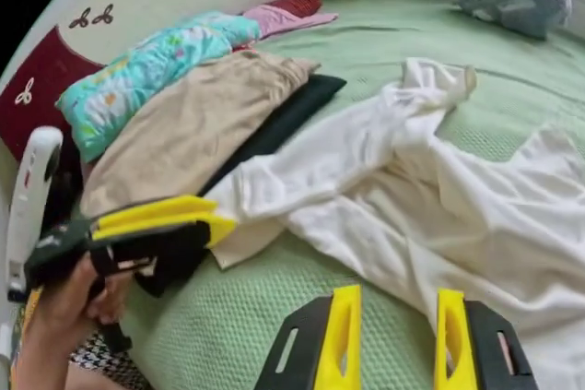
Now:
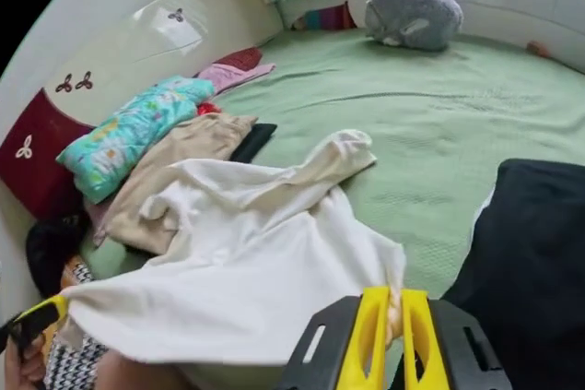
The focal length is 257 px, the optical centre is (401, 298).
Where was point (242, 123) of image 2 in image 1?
[296, 66]
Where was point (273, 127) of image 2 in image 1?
[339, 83]
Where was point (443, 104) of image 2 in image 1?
[572, 109]
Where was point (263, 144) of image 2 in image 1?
[325, 103]
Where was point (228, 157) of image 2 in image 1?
[269, 114]
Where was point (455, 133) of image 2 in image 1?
out of view
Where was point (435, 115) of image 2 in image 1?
[570, 123]
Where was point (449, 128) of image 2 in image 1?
out of view
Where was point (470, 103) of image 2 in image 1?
out of view
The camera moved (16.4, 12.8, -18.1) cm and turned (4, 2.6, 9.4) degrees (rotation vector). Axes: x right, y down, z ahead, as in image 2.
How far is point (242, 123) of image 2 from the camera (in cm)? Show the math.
Same point in image 1: (296, 66)
Lens distortion: too large to triangulate
Depth ≈ 49.1 cm
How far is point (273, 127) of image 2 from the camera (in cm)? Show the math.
Same point in image 1: (339, 83)
Lens distortion: too large to triangulate
Depth ≈ 56.8 cm
